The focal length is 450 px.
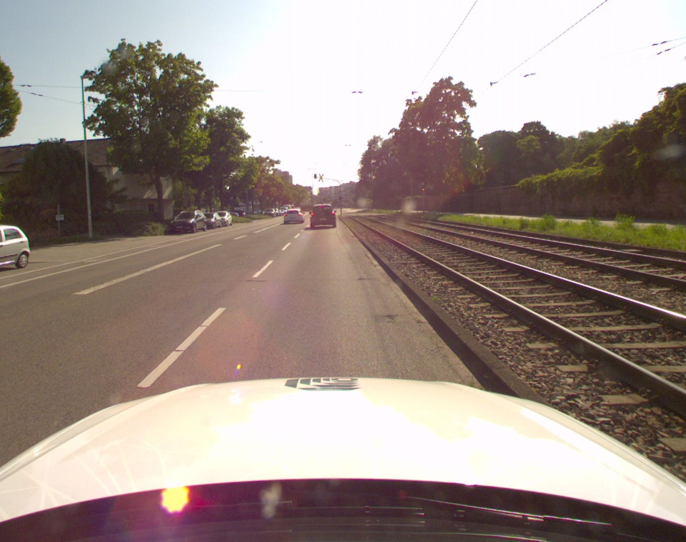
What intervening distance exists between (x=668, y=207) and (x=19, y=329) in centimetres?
2283

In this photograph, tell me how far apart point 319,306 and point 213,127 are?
43171 millimetres

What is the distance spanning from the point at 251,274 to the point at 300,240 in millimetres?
9216

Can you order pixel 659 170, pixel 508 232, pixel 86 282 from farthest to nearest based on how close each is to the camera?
pixel 659 170 → pixel 508 232 → pixel 86 282

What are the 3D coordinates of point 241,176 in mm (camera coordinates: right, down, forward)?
(-12877, -11677, 53760)

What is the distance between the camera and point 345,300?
7107 millimetres

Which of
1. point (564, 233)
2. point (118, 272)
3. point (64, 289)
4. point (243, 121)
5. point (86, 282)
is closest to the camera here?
point (64, 289)

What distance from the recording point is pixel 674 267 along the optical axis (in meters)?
9.31

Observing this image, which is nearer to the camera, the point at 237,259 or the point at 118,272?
the point at 118,272

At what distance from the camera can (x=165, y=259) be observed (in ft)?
42.5

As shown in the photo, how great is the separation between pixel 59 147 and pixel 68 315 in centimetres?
2777

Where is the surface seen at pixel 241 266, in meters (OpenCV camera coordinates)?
(-2.64, -0.14, 11.27)

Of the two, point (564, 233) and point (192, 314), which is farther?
point (564, 233)

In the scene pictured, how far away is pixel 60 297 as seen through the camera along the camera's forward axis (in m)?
7.63

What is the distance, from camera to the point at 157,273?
10.2 meters

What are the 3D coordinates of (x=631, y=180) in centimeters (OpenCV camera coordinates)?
(1314, -417, 2099)

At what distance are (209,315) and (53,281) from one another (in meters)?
6.25

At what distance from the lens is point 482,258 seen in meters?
11.7

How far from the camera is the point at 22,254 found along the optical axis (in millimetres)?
14745

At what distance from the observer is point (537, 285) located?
26.4 feet

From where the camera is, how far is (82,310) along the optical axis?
21.9ft

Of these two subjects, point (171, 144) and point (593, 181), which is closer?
point (593, 181)

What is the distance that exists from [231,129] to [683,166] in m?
38.2
